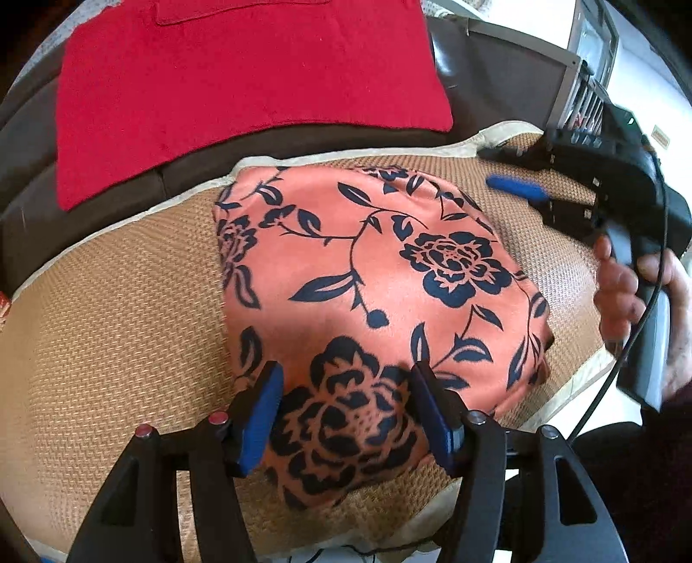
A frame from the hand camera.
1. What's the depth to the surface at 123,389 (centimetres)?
approximately 17.4 cm
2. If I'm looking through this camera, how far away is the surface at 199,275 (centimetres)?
approximately 25.0 cm
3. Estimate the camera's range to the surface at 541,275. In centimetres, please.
approximately 29.4 cm
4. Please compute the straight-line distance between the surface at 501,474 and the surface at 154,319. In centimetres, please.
approximately 28.6 cm
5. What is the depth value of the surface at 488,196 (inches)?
approximately 15.7 in
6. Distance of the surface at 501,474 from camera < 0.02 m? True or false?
false
